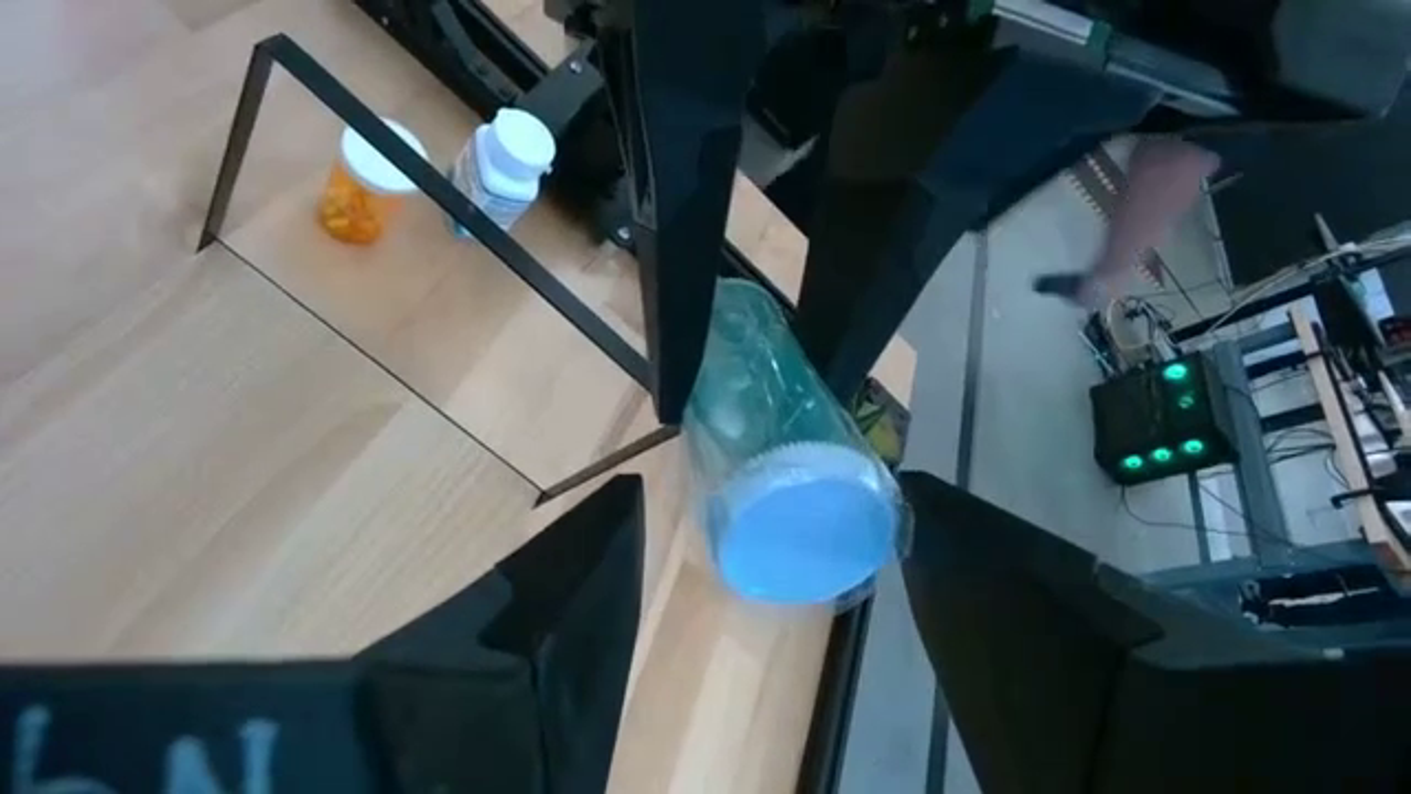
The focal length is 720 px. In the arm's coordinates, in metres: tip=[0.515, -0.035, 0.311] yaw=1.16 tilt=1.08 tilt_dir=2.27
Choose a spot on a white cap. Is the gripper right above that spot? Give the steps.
White cap: at (805, 526)
Going straight down, the gripper lands at: (774, 514)
Gap right in the picture ≈ -0.001 m
Gap up in the picture ≈ -0.004 m
Picture right, in the arm's axes = (cos(yaw), sin(yaw)) = (cos(1.16), sin(1.16)) = (0.399, 0.917)
Picture up, in the arm's axes = (-sin(yaw), cos(yaw)) = (-0.917, 0.399)
Move = gap right × picture right + gap up × picture up = -0.001 × (0.399, 0.917) + (-0.004) × (-0.917, 0.399) = (0.003, -0.003) m
Target = tip + move = (0.515, -0.035) + (0.003, -0.003) = (0.518, -0.038) m
Length of the move = √(0.003² + (-0.003)²) = 0.004 m
Lined up (within 0.02 m)? 0.004 < 0.02, so yes
